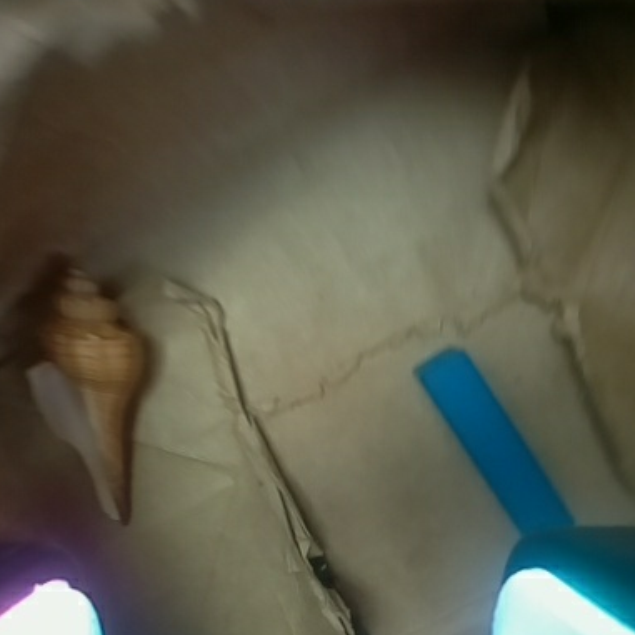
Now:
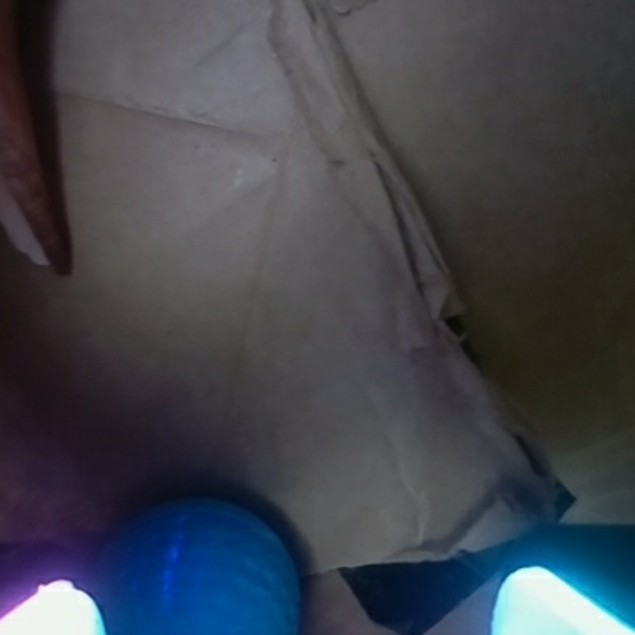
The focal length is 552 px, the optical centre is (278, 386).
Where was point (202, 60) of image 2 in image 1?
[202, 435]
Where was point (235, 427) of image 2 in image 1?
[207, 614]
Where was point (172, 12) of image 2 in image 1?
[191, 415]
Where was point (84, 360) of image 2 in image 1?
[128, 570]
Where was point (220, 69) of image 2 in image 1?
[210, 439]
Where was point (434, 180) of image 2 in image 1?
[308, 490]
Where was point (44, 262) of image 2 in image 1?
[117, 518]
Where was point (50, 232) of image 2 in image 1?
[123, 504]
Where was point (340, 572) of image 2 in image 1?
out of view
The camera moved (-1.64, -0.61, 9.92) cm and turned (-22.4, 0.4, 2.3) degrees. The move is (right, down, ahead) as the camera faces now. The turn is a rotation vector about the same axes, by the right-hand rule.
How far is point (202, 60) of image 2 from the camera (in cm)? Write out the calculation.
Match in image 1: (202, 435)
Lens distortion: too large to triangulate
Depth by eye ≈ 8.1 cm
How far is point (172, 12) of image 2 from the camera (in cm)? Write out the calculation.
Match in image 1: (191, 415)
Lens distortion: too large to triangulate
Depth by eye ≈ 7.8 cm
